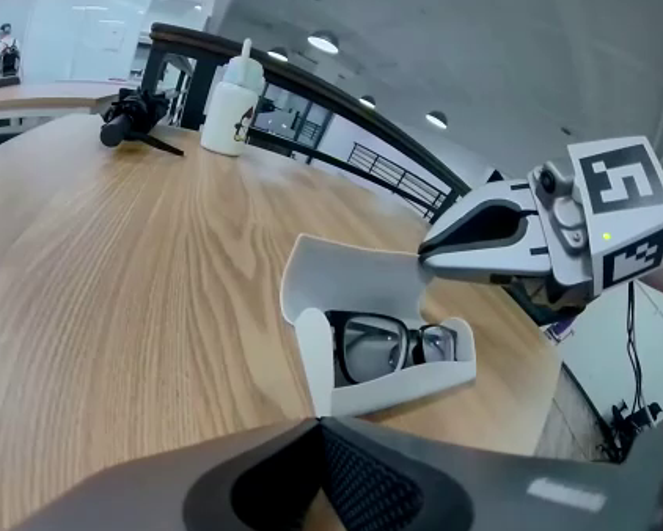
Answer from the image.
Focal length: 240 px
- Seen from the camera, which is farther off, pixel (126, 379) or pixel (297, 325)?
- pixel (297, 325)
- Need the farther of the white case and pixel (440, 154) from the camera. Answer "null" if you can't see it.
- pixel (440, 154)
